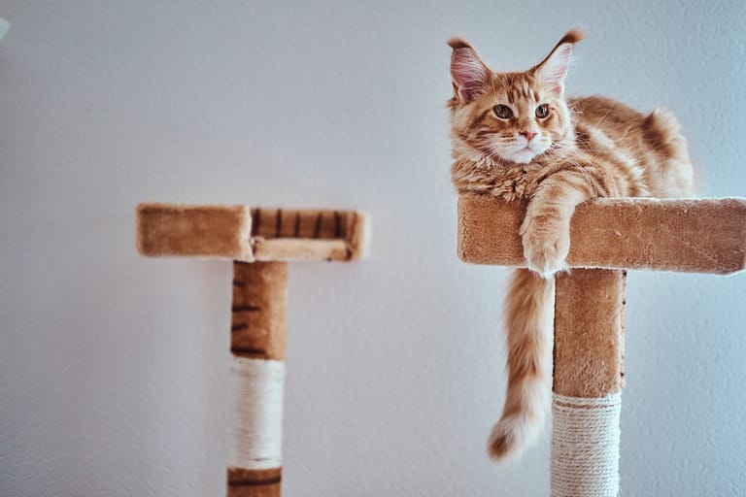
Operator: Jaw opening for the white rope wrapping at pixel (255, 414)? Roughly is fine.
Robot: around 8 centimetres
